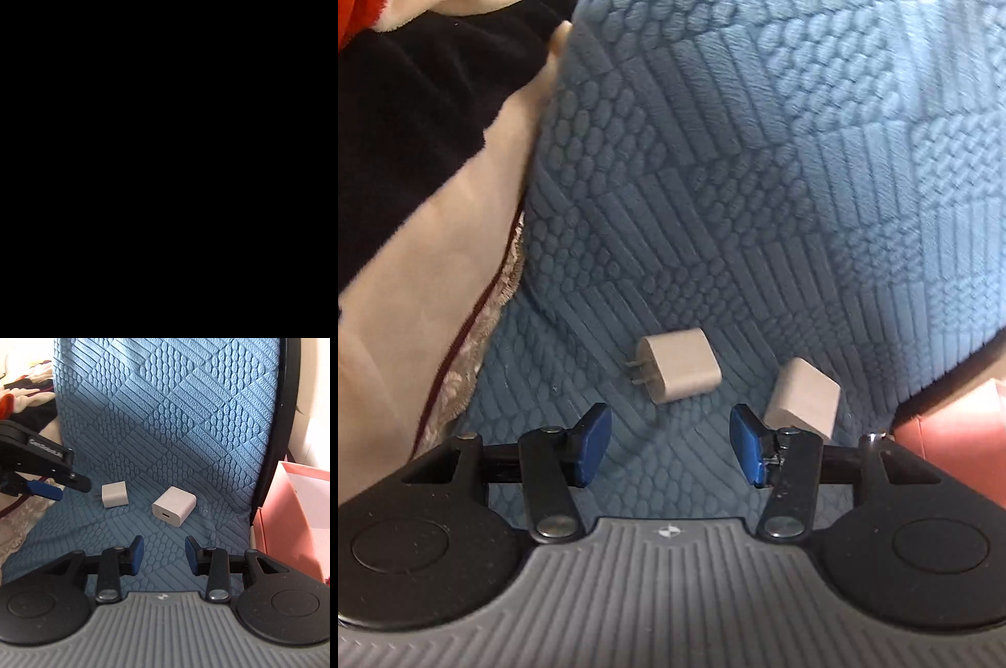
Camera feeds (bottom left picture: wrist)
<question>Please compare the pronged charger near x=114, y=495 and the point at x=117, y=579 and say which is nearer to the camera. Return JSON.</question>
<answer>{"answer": "point at x=117, y=579"}</answer>
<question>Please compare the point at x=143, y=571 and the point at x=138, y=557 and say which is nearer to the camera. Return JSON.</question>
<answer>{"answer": "point at x=138, y=557"}</answer>
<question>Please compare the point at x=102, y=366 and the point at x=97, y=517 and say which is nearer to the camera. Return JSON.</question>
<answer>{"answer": "point at x=102, y=366"}</answer>
